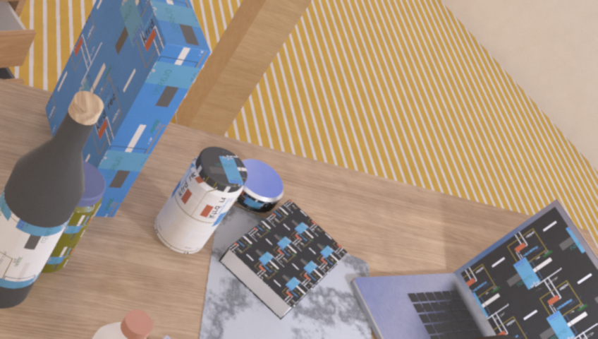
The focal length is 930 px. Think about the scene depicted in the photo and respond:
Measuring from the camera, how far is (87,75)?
1211 millimetres

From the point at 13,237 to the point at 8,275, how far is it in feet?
0.197

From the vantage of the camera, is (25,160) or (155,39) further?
(155,39)

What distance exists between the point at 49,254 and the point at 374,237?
0.617 meters

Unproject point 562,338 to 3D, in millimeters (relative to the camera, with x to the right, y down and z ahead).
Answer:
(394, 253, 1398)

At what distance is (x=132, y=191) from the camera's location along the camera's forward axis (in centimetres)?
130.2

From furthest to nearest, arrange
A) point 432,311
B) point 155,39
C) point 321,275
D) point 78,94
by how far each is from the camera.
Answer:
point 432,311 > point 321,275 > point 155,39 > point 78,94

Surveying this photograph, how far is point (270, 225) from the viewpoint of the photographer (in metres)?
1.349

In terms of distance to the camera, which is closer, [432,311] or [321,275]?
[321,275]

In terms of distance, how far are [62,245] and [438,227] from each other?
736 millimetres

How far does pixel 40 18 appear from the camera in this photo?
111.05 inches

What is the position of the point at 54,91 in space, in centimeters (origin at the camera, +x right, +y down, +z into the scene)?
(-34.0, -10.8, 130.0)

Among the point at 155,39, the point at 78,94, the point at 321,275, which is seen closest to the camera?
the point at 78,94

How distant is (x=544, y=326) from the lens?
4.655 ft

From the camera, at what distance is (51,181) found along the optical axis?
0.947m

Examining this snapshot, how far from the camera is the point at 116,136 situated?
44.38 inches

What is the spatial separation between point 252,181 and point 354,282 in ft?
0.700

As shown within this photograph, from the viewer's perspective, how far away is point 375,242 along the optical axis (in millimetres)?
1500

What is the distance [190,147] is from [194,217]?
0.772 ft

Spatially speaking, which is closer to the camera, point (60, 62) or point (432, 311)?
point (432, 311)

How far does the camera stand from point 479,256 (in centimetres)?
151.0

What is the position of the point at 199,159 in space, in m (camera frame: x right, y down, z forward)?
(-0.127, -0.013, 1.192)

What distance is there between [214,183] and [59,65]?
5.503 ft
